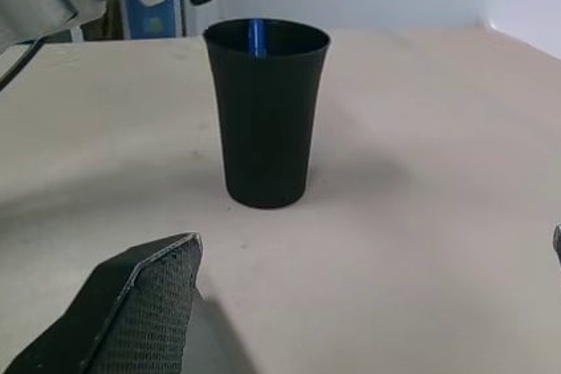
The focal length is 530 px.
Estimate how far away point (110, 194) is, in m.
0.373
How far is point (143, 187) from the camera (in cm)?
38.3
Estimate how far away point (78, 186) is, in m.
0.379
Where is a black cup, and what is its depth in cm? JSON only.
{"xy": [265, 117], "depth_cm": 32.9}
